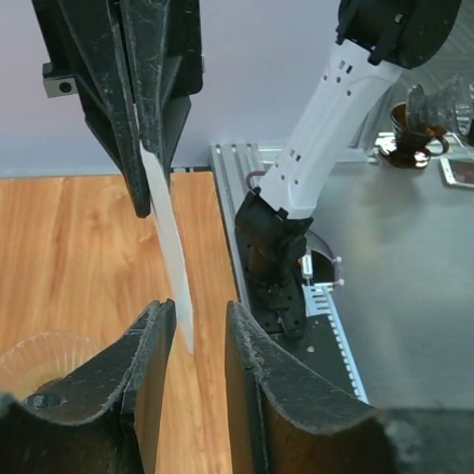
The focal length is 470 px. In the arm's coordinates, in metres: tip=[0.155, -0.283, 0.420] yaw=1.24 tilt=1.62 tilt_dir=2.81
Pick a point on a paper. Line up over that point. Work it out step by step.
Paper: at (162, 208)
Where the gripper would land: below the image
Offset right in the image ≈ -0.013 m
Offset up in the image ≈ 0.053 m
Image right, in the arm's axes = (cos(yaw), sin(yaw)) = (cos(1.24), sin(1.24)) = (0.325, 0.946)
Image up, in the arm's axes = (-sin(yaw), cos(yaw)) = (-0.946, 0.325)
Move = offset right × image right + offset up × image up = -0.013 × (0.325, 0.946) + 0.053 × (-0.946, 0.325) = (-0.054, 0.005) m
New position = tip + move = (0.155, -0.283) + (-0.054, 0.005) = (0.101, -0.278) m
Length of the move = √((-0.054)² + 0.005²) = 0.054 m
Already lined up (within 0.02 m)? 0.054 ≥ 0.02, so no
